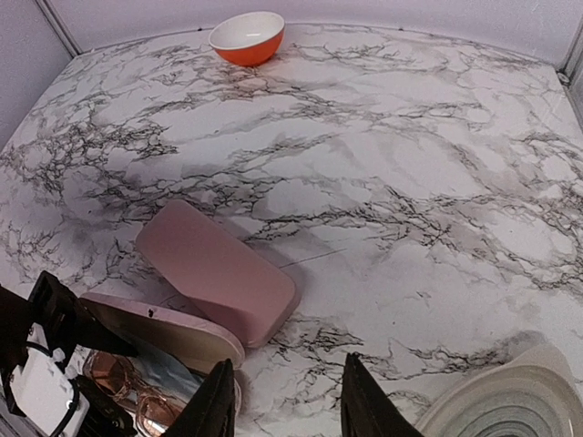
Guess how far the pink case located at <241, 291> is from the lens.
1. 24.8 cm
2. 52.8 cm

1

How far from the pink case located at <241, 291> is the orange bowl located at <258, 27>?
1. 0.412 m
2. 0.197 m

1

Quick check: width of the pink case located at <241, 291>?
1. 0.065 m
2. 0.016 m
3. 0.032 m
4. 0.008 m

1

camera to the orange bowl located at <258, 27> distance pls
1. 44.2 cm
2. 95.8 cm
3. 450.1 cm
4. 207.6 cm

1

